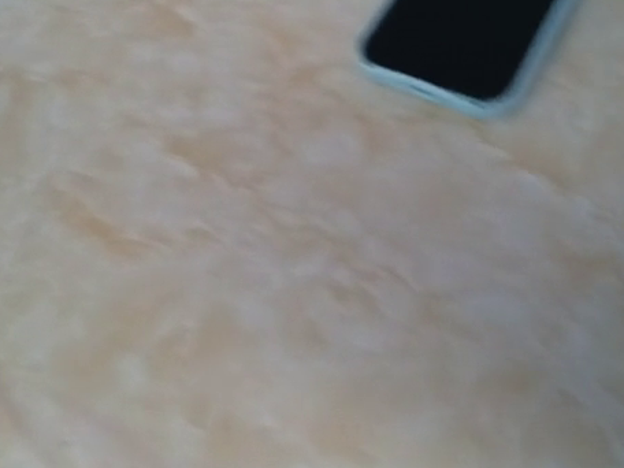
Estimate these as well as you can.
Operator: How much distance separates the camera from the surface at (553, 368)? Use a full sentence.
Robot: By my estimate, the surface at (553, 368) is 0.234 m from the camera.
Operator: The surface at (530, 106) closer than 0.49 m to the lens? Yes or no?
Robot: yes
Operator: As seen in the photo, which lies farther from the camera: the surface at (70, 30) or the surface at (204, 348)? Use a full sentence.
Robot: Of the surface at (70, 30) and the surface at (204, 348), the one with the larger depth is the surface at (70, 30).
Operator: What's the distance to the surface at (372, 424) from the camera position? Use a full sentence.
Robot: Measured from the camera, the surface at (372, 424) is 0.238 m away.
